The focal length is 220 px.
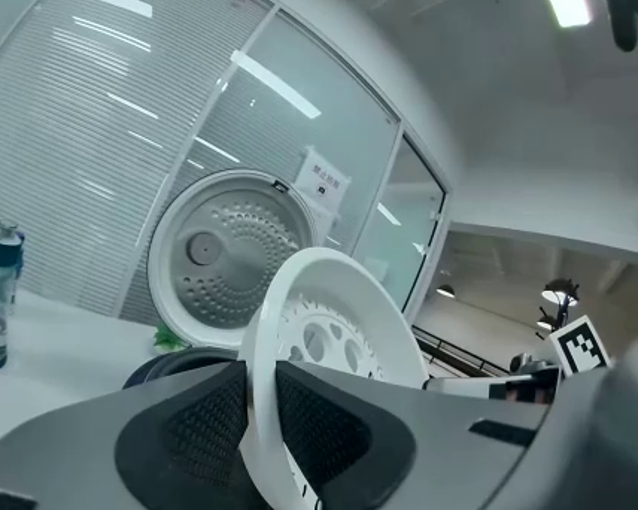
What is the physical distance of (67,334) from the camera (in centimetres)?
29.8

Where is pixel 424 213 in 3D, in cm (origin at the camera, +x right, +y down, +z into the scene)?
(95.6, -36.0, 202.3)

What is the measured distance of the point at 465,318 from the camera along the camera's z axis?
15.836 feet

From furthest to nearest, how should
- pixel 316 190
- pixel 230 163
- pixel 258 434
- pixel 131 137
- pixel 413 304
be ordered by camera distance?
pixel 413 304 → pixel 316 190 → pixel 230 163 → pixel 131 137 → pixel 258 434

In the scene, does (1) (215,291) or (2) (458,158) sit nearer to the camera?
(1) (215,291)

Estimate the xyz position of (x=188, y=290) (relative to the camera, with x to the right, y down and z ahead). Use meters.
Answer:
(-0.176, 0.050, 0.271)

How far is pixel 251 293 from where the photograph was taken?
0.348 meters

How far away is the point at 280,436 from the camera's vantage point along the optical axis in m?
0.091

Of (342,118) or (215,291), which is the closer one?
(215,291)

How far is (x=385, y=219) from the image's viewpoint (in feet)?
5.521

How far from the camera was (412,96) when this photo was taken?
1.590m

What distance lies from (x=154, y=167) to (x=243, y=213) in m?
0.732

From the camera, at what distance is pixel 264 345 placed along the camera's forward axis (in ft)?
0.337

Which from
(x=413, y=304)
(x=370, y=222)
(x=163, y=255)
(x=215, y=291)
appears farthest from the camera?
(x=413, y=304)

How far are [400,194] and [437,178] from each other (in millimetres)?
545

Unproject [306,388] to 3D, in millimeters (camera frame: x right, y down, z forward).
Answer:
(-3, 55, 86)

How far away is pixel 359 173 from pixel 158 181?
1130 mm

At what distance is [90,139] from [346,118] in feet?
4.355

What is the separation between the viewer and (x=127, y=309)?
28.94 inches

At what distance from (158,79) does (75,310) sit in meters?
0.955

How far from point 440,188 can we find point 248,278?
2272 mm

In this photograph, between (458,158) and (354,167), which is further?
(458,158)

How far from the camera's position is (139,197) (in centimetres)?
69.5
